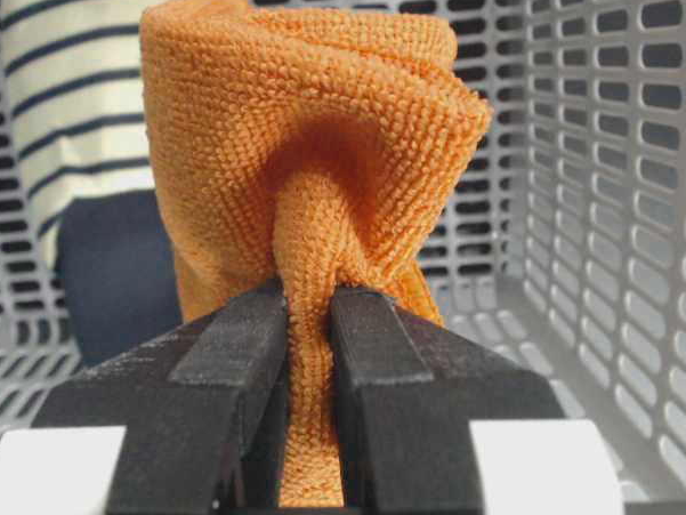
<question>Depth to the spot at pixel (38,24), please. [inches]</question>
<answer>13 inches</answer>
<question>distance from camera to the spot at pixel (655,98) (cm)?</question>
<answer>49 centimetres</answer>
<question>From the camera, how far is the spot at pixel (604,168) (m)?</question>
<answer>0.36 metres</answer>
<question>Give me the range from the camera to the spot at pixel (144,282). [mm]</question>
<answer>366 millimetres</answer>
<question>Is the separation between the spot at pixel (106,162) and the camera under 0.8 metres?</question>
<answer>Yes</answer>
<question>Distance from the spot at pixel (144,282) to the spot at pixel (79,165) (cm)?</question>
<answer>7 centimetres</answer>
